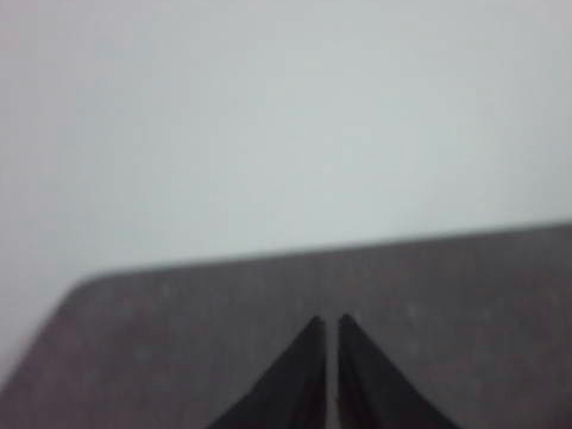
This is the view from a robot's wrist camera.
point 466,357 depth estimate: 54 cm
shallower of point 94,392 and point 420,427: point 420,427
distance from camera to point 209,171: 74 cm
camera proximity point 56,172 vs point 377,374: point 377,374
